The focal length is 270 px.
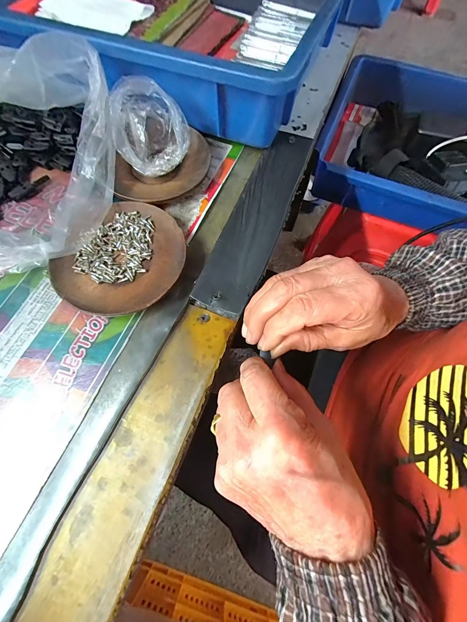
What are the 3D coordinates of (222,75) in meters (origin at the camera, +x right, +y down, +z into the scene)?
(-0.009, -0.202, 0.234)

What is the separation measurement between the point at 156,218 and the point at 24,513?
0.816 feet

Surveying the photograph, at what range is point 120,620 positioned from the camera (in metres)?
0.40

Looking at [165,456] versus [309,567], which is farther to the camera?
[165,456]

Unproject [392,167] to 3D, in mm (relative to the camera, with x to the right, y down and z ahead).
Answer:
(245, -222, 423)

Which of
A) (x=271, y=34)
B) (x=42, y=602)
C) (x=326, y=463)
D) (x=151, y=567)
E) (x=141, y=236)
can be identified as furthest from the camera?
(x=151, y=567)

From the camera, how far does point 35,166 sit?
0.975 feet

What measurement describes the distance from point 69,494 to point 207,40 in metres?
0.53

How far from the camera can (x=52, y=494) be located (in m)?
0.19

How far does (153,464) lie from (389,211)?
0.46 metres

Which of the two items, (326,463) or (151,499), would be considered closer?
(326,463)

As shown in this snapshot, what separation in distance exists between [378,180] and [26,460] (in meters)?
0.49

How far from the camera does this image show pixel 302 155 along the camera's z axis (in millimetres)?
306

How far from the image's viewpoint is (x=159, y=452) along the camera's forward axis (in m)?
0.20

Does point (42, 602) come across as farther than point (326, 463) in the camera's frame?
Yes

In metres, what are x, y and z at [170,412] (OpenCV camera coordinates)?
(-0.048, 0.078, 0.210)

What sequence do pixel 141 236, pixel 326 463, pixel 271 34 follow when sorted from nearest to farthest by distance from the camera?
pixel 326 463, pixel 141 236, pixel 271 34

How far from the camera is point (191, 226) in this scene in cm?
27.2

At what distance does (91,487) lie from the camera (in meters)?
0.19

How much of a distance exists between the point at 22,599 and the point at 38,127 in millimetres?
402

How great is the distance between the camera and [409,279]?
0.762 feet

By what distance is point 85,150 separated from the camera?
27.5 centimetres

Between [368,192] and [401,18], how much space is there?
1.99 metres
